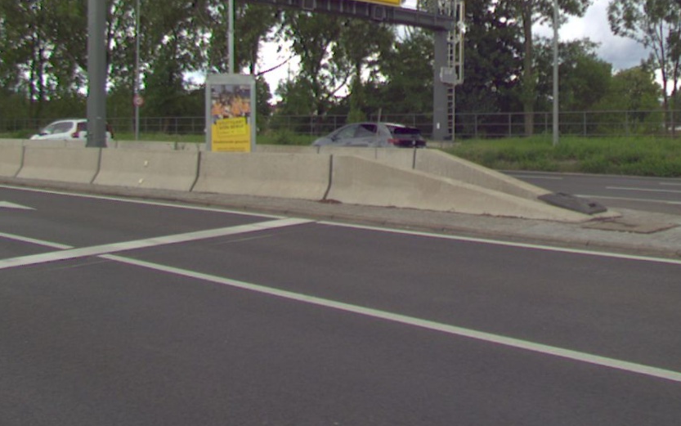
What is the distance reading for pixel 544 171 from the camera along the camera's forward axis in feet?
91.5

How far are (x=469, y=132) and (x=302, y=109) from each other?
12128 mm

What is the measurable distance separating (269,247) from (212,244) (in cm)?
90

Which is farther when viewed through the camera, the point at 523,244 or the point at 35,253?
the point at 35,253

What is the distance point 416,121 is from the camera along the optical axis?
43.9m

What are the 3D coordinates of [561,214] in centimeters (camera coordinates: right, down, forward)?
(292, 3, 1062)

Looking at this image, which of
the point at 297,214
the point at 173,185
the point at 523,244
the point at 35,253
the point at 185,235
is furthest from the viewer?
the point at 173,185

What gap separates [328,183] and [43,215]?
617cm

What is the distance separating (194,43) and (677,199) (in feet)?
173

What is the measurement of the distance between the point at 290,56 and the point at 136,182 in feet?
140

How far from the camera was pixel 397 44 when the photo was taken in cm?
4421

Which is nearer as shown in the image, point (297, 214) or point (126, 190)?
point (297, 214)

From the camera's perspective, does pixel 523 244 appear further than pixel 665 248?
Yes

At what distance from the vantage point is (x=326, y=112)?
49261 mm

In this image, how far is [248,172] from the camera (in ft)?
47.6

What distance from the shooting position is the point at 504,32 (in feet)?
135

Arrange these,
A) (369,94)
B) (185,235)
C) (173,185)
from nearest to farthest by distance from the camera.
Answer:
(185,235), (173,185), (369,94)

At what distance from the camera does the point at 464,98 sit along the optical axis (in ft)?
134

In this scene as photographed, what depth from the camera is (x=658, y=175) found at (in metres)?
24.6

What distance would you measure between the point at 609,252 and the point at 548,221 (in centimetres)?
174

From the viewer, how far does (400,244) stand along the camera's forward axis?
411 inches

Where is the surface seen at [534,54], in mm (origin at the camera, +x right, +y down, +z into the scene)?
(10040, -7901, 40875)

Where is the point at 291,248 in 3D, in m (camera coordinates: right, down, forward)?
(-0.60, 0.43, 10.66)
